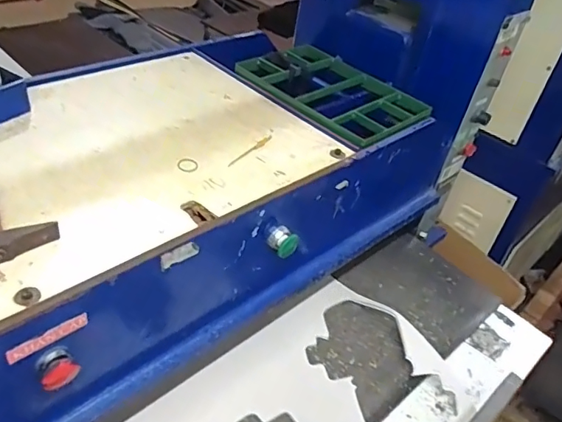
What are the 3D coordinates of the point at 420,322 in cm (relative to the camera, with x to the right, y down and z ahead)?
(25.4, 20.3, 92.6)

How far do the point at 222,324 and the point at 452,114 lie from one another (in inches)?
23.03

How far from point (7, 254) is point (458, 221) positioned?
1.483 m

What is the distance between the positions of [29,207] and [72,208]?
1.83 inches

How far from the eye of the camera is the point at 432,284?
3.357 ft

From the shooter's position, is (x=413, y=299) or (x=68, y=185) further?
(x=413, y=299)

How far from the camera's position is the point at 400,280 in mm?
1010

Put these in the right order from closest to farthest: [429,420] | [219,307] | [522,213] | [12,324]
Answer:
[12,324] < [219,307] < [429,420] < [522,213]

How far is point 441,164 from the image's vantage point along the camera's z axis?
1.013 meters

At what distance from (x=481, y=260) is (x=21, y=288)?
1455 millimetres

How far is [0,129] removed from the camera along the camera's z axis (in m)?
0.687

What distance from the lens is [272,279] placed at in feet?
2.510

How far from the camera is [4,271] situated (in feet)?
1.647

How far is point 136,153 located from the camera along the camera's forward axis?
0.693 m

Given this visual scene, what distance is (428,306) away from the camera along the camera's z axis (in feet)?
3.161

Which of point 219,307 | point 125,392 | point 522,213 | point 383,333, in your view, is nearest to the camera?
point 125,392

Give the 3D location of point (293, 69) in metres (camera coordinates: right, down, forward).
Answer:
(0.024, -0.261, 0.940)

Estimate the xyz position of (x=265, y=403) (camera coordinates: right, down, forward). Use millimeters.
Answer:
(-24, 287, 750)

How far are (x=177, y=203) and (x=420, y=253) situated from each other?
0.646m

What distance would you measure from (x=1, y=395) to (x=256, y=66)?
67.9 cm

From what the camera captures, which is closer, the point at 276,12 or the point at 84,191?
the point at 84,191

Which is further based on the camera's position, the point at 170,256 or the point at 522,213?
the point at 522,213

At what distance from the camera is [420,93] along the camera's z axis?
99.5 cm
